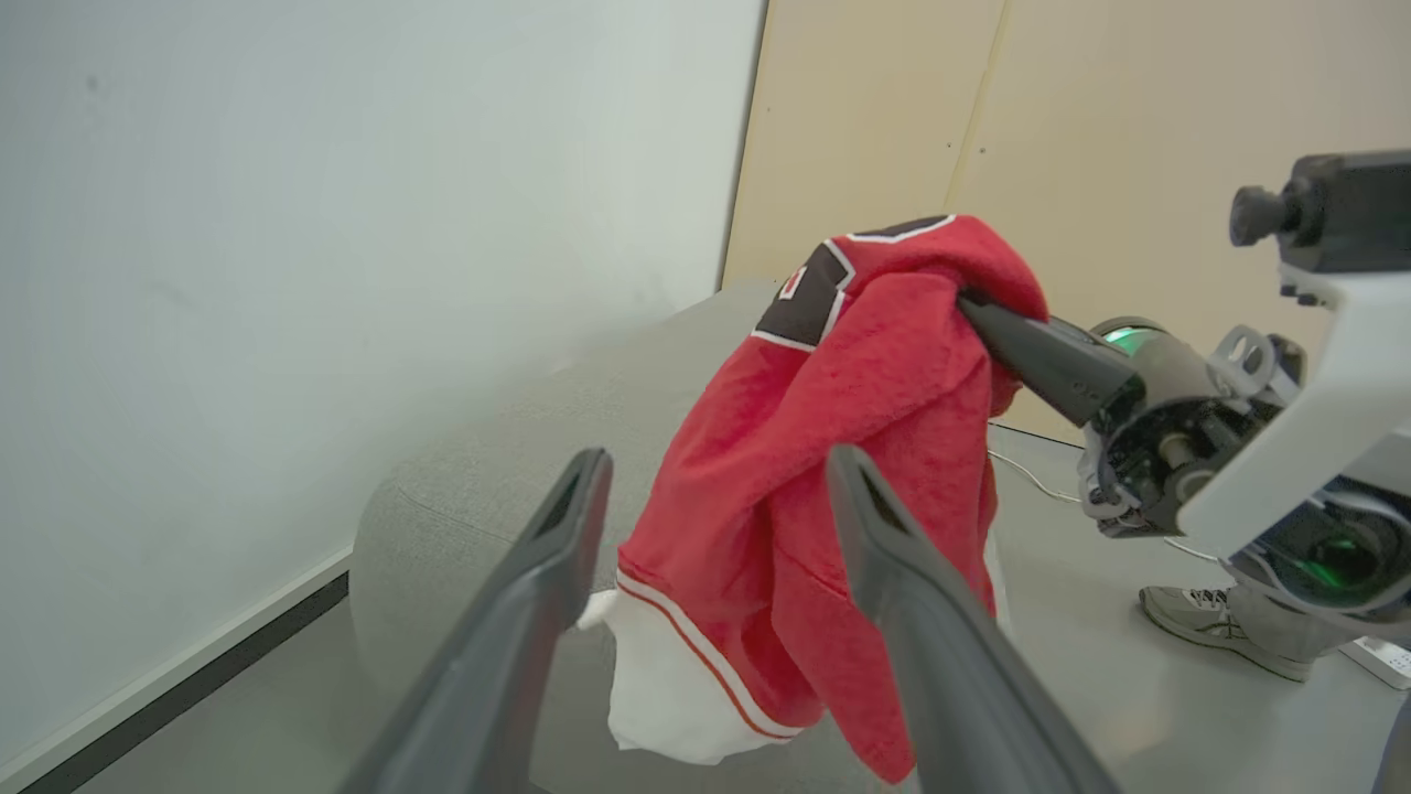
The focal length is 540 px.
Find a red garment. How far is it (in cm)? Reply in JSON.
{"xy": [860, 367], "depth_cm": 17.5}
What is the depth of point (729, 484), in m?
0.20
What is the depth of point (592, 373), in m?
0.61
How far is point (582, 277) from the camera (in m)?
1.00
